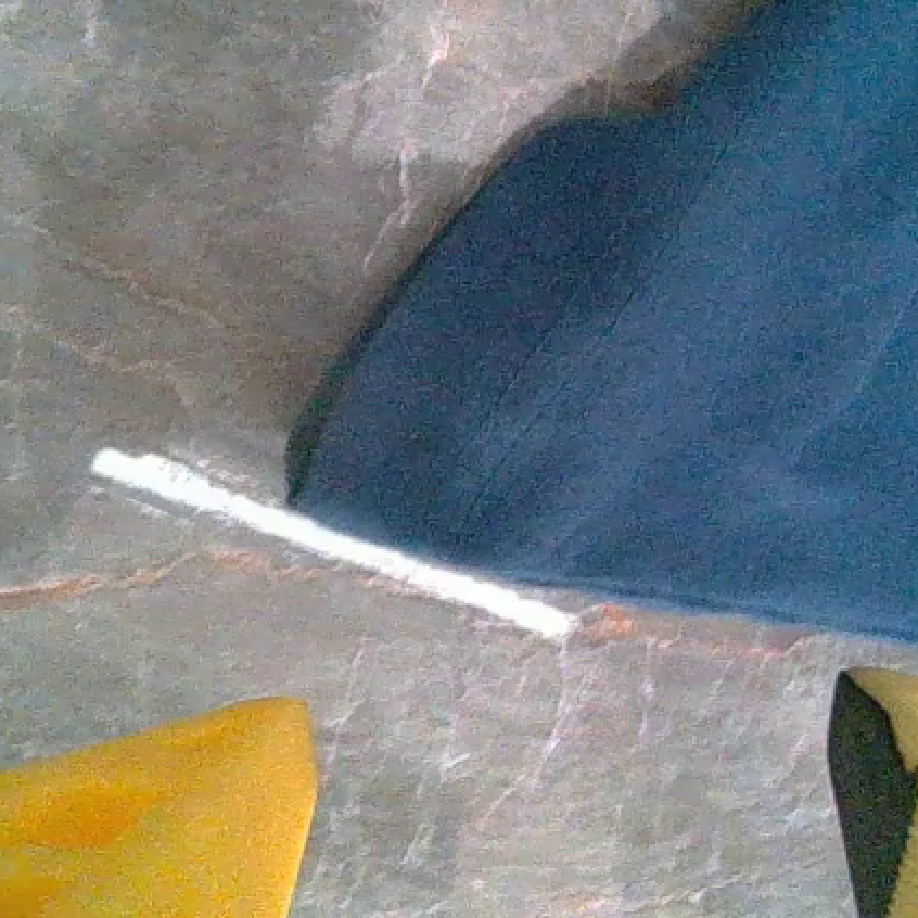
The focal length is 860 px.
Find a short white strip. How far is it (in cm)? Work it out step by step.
Position in the image: (333, 539)
Edge pixels: (95, 454), (575, 627)
Span in pixels = sqrt((575 - 95)^2 + (627 - 454)^2) = 510 px
Real span: about 8.7 cm
Distance from the camera = focal length * real span / span in pixels = 860 * 8.7 / 510 = 14.7 cm
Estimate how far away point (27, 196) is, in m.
0.104
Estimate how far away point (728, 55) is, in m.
0.121
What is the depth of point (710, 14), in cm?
12.1
